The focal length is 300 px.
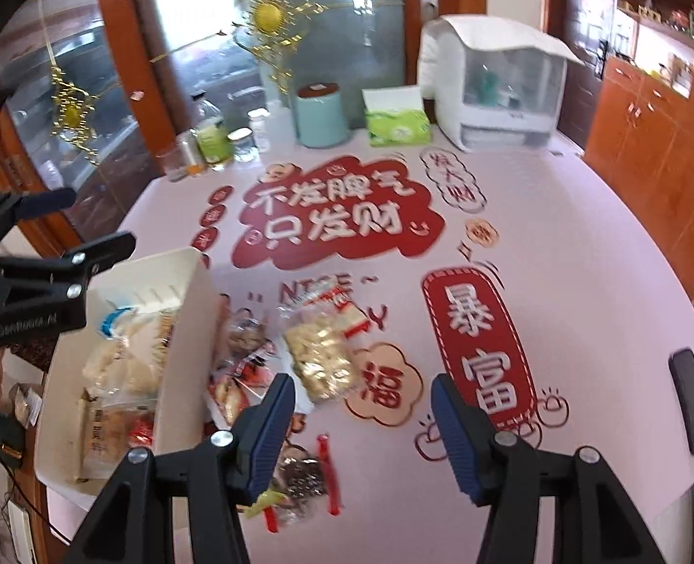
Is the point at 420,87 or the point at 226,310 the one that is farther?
the point at 420,87

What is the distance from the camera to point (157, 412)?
0.661ft

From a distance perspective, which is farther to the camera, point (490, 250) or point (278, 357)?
point (490, 250)

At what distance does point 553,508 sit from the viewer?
17.4 centimetres

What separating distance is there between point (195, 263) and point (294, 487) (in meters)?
0.253

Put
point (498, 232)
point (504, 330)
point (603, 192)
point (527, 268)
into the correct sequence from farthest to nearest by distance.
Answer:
point (603, 192) > point (498, 232) > point (527, 268) > point (504, 330)

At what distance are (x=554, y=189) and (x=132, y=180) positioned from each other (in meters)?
2.044

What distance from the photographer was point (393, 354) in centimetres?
30.7

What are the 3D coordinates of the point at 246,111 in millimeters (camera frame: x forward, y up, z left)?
(624, 420, 249)

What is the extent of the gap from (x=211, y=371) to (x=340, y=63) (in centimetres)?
67.0

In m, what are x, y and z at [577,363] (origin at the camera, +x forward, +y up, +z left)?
(0.263, -0.090, -0.264)

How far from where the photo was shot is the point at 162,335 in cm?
31.2

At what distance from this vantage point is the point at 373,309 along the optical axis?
345 millimetres

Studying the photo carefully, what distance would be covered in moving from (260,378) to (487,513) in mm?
245

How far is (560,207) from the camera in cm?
42.9

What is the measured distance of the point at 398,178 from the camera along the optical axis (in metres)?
0.508

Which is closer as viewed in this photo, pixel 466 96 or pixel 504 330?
pixel 504 330

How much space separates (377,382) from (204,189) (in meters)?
0.547

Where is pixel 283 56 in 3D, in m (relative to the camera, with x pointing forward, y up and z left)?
(0.531, 0.512, 0.150)

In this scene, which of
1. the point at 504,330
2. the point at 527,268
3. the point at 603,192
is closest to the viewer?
the point at 504,330

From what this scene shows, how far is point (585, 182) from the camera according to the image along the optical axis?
475 mm

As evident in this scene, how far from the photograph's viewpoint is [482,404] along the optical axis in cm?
25.9

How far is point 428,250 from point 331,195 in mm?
201
